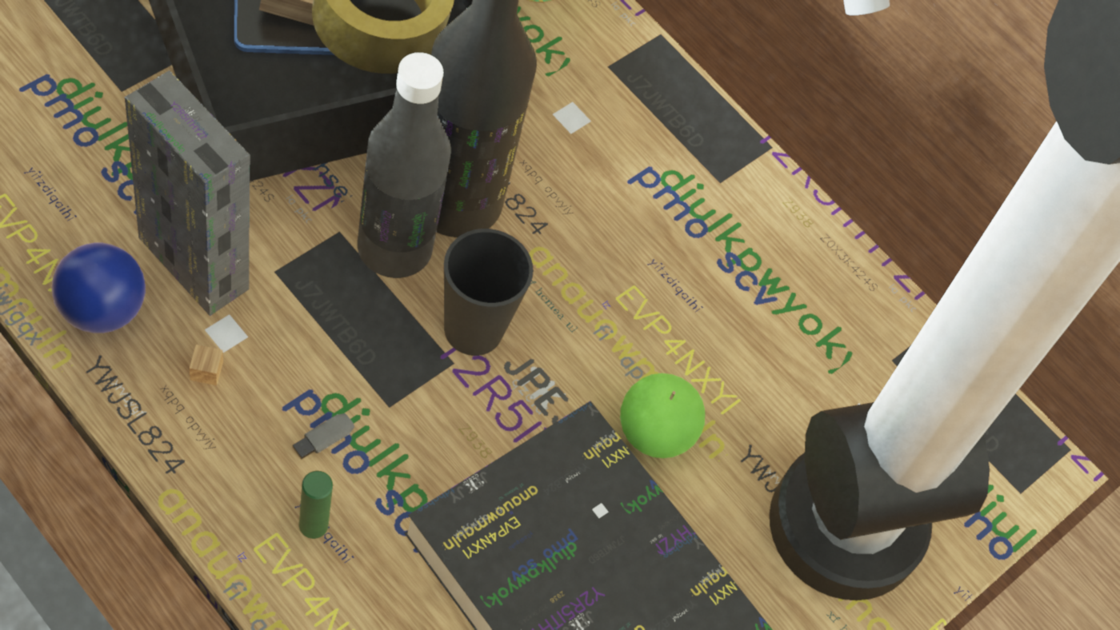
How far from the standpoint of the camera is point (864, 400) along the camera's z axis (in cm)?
138.0

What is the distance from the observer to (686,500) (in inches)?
51.73

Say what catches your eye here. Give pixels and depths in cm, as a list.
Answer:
- block (206, 364): 128.3 cm
- bottle (405, 174): 124.2 cm

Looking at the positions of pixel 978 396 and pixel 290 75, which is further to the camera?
pixel 290 75

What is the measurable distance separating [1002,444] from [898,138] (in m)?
0.518

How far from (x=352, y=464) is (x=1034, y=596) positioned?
52.00 inches

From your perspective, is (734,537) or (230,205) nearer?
(230,205)

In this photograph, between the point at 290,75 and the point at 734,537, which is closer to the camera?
the point at 734,537

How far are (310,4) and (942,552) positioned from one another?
668 mm

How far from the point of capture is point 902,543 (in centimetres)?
128.6

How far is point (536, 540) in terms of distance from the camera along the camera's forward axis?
4.070 ft

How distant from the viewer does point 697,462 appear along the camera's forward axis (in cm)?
133.0

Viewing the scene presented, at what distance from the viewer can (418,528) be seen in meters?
1.231

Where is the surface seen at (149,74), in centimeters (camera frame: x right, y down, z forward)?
(-33.5, -19.6, 142.1)

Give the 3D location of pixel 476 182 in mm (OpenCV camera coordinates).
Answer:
(-63, -100, 1324)

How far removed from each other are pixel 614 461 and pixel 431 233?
0.738 ft

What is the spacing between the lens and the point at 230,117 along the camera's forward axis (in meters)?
1.410

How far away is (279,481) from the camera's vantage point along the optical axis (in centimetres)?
126.9
